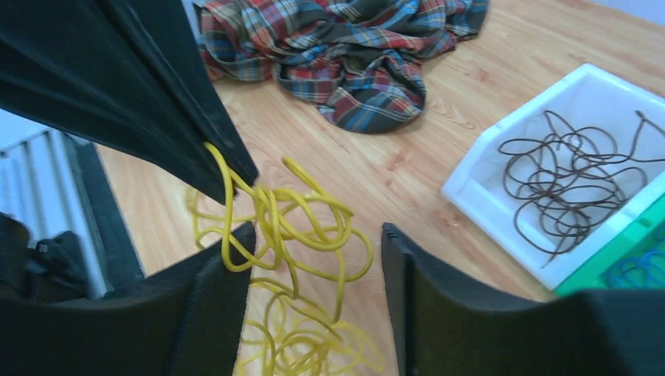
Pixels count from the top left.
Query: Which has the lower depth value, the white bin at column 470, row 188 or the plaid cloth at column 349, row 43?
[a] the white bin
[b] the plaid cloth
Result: a
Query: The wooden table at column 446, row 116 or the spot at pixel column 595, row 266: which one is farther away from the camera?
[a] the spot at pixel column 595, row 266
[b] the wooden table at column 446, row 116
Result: b
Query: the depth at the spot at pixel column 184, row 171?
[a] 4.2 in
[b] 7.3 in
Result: a
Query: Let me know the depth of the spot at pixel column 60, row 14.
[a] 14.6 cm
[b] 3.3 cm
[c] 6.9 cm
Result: c
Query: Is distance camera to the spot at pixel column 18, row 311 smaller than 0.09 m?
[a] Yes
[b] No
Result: a
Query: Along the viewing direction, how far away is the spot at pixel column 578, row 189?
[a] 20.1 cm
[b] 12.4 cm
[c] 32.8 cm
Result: c
